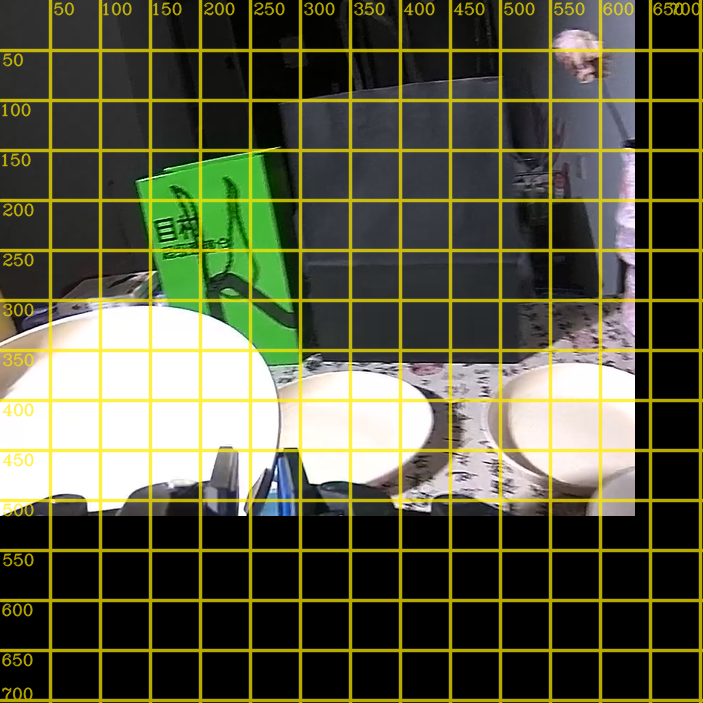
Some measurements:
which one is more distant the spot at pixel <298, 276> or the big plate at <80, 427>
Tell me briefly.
The spot at pixel <298, 276> is further.
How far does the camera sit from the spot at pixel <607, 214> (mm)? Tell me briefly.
Approximately 1643 millimeters.
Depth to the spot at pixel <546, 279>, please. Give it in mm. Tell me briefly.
Somewhere near 2072 millimeters.
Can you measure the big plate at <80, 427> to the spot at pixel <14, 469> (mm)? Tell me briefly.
approx 34 millimeters
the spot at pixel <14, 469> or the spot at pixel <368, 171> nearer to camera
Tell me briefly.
The spot at pixel <14, 469> sits closer.
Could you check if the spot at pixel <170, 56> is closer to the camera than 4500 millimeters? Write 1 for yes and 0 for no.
1
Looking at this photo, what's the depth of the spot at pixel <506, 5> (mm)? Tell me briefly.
About 2491 millimeters.
